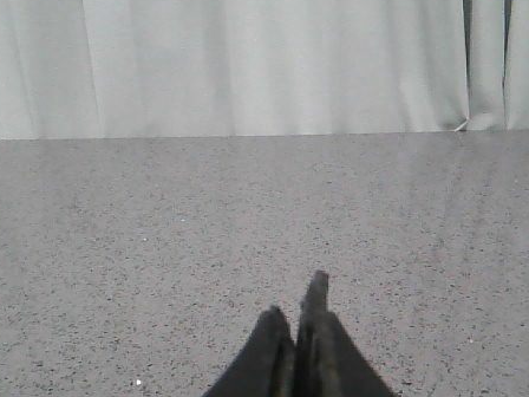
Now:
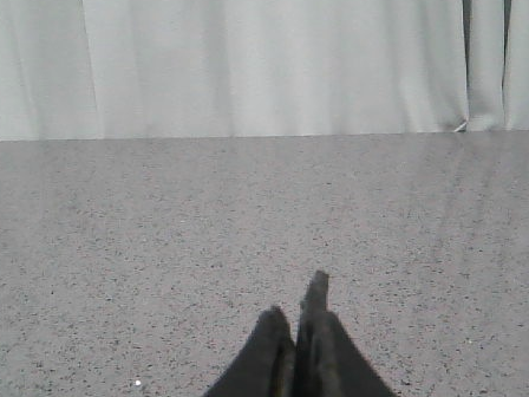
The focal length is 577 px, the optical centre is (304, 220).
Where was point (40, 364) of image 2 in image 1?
[41, 363]
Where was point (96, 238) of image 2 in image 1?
[96, 237]
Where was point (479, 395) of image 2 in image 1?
[481, 394]
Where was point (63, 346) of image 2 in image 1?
[63, 346]
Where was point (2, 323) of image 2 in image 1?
[3, 322]
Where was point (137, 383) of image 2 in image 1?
[138, 382]
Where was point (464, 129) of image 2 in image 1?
[465, 128]
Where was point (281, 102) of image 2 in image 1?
[281, 101]
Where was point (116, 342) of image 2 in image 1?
[116, 341]
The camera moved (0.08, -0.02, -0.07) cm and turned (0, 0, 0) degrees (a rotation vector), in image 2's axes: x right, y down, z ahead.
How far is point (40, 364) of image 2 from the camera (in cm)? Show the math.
In image 1: (41, 363)
Lens distortion: small
Without the rotation = (41, 363) rotated by (0, 0, 0) degrees = (41, 363)
Parallax in x = 41 - 40 = 1 px, too small to triangulate
Depth by eye ≈ 39.0 cm
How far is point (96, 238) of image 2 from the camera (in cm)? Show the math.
In image 1: (96, 237)
Lens distortion: small
Without the rotation = (96, 237) rotated by (0, 0, 0) degrees = (96, 237)
Parallax in y = 237 - 238 = -1 px, too small to triangulate
Depth by eye ≈ 55.6 cm
